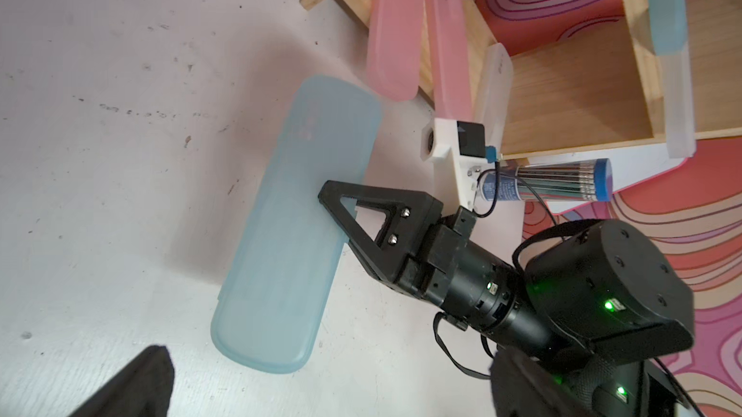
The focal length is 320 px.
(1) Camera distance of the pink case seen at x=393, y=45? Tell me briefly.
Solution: 35.4 centimetres from the camera.
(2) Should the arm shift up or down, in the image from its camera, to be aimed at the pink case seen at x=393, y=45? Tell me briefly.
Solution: The answer is up.
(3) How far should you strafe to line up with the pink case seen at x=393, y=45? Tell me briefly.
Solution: Looks like 5.9 centimetres right.
